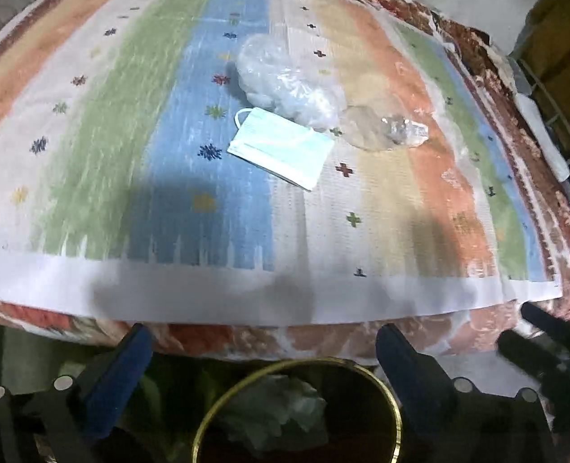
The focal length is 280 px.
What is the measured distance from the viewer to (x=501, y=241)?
0.37m

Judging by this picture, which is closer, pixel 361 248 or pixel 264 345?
pixel 264 345

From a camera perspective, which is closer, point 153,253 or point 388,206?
point 153,253

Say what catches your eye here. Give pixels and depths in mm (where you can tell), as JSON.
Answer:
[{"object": "floral cover", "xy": [480, 44]}, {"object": "crumpled pale wad", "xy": [282, 413], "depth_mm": 424}, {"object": "striped cloth", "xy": [102, 148], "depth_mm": 218}]

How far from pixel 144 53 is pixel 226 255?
1.011 ft

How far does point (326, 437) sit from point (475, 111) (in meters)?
0.82

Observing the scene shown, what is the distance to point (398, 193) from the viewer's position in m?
0.30

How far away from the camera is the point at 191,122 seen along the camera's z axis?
0.26 meters

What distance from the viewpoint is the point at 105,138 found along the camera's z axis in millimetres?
223

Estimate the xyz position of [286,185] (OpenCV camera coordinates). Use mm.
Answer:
(2, -44, 261)

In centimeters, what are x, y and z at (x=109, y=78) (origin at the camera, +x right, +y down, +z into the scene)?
(-21.1, -19.6, 25.2)

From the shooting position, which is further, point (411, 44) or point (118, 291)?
point (411, 44)

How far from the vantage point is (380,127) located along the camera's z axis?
341mm

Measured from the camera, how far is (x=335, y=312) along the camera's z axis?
0.23 meters

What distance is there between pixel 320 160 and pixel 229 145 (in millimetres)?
90

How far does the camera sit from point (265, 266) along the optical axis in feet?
0.73

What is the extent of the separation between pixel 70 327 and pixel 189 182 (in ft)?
0.58

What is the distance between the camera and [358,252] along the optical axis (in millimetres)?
257
